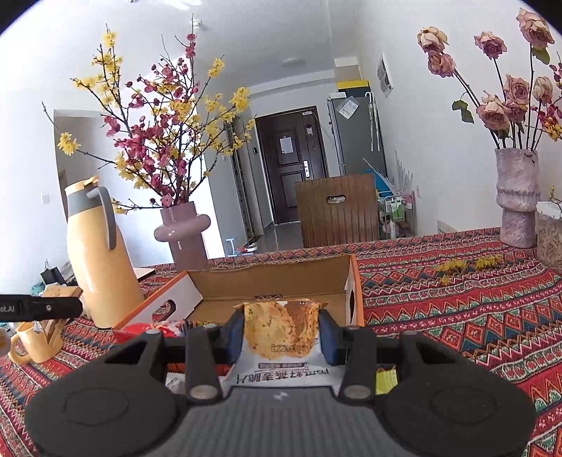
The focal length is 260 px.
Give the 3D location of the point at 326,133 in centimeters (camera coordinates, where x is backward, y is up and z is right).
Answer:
(-424.1, 213.9, 79.5)

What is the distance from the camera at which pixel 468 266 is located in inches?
16.84

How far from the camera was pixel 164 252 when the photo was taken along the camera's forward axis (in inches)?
124.57

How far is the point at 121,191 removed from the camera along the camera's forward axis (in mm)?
2993

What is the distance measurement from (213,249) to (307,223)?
6.832 feet

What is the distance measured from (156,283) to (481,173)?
4.088 ft

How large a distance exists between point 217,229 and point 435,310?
112.75 inches

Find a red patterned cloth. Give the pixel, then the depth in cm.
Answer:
(456, 309), 31.9 cm

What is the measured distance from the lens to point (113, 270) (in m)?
0.45

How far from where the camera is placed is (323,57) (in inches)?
118.76

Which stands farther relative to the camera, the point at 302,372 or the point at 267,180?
the point at 267,180

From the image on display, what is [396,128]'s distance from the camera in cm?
194.6

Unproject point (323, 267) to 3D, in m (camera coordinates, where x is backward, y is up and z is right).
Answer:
(-0.440, -0.023, 0.071)

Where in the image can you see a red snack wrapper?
(154, 328)

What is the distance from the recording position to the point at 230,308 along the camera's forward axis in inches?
18.49

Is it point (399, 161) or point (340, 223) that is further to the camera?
point (399, 161)

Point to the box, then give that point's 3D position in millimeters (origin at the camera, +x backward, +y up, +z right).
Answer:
(274, 281), at (-469, -49, -13)

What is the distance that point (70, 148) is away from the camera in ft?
1.09

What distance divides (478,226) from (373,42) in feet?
6.72

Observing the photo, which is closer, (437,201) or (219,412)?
(219,412)
